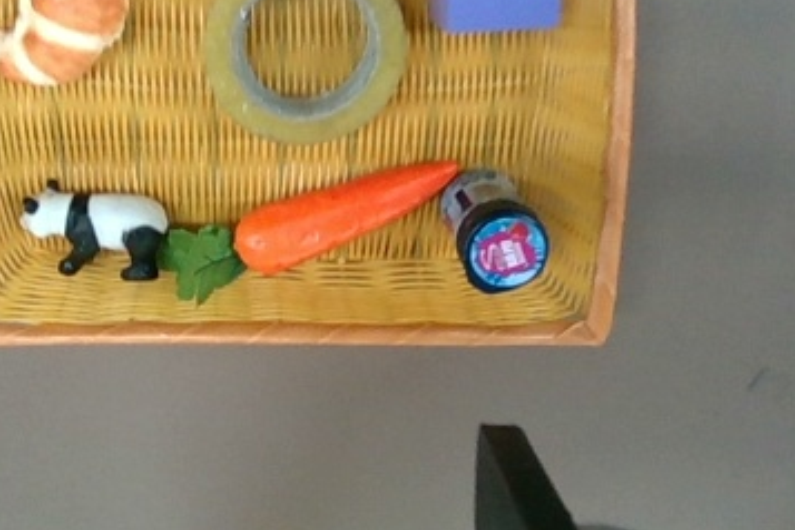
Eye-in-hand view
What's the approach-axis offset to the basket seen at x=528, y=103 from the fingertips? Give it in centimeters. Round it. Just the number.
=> 37
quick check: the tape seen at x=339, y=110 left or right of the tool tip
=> right
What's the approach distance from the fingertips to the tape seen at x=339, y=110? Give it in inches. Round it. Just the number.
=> 13
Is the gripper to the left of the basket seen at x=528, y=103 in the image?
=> Yes
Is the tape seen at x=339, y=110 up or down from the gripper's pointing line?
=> up
